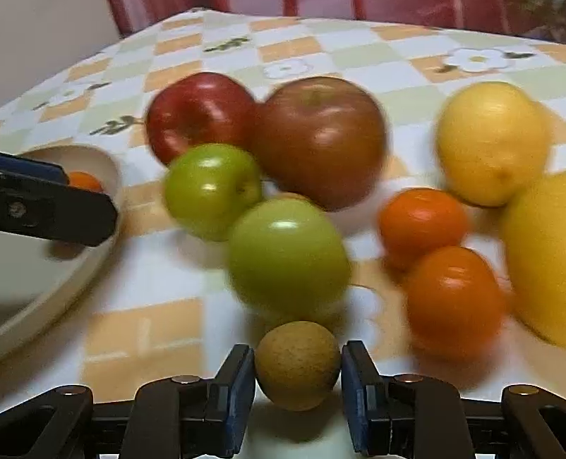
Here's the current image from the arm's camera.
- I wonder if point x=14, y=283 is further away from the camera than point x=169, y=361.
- yes
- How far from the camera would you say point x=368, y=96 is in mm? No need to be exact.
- 234mm
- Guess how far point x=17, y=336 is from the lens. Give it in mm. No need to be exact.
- 199mm
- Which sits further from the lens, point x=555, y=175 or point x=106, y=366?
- point x=106, y=366
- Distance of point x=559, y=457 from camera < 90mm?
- yes
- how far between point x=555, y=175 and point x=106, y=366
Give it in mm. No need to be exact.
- 187mm
